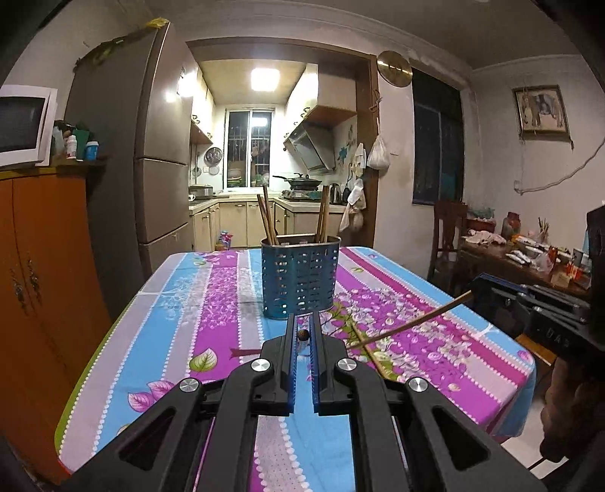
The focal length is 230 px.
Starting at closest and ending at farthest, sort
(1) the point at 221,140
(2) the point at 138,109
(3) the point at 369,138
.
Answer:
(2) the point at 138,109 → (3) the point at 369,138 → (1) the point at 221,140

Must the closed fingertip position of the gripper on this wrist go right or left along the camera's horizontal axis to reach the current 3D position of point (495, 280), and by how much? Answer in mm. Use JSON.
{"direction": "right", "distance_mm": 160}

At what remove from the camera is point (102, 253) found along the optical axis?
2.480 feet

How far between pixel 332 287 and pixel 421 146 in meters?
1.880

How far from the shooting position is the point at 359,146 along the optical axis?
5.458ft

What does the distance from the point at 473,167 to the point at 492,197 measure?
1.282ft

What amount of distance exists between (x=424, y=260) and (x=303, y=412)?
208.1cm

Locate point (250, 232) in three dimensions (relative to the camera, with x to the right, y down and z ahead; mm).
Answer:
(-744, -366, 3310)

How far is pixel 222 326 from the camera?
0.390 metres

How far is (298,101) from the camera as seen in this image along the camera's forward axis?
2.229 metres

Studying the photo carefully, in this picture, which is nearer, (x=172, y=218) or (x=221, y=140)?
(x=172, y=218)

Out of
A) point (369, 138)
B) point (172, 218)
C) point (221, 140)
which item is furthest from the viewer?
point (221, 140)

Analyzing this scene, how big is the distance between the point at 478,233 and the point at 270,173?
10.403 feet

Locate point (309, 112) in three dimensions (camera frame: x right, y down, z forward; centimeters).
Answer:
(7.7, -133.1, 183.9)

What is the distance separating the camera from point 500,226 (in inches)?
64.40

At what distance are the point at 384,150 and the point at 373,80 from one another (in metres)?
0.613

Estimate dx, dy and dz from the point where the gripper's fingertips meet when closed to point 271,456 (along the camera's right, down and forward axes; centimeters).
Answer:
(-3.0, 16.7, 4.0)

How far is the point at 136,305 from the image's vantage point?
418 mm

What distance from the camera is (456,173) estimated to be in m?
1.914

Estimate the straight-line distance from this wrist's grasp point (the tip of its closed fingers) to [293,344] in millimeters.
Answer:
35

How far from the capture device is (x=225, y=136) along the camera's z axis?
10.592 feet

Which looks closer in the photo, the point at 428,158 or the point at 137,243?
the point at 137,243

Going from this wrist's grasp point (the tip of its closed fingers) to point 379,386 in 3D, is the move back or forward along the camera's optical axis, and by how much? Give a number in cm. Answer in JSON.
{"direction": "back", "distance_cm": 6.5}

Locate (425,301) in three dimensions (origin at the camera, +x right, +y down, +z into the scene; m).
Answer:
(0.300, 0.106, 0.498)

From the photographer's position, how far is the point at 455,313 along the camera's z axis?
1.432ft

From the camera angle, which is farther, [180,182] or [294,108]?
[294,108]

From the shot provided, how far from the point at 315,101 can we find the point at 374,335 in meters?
1.942
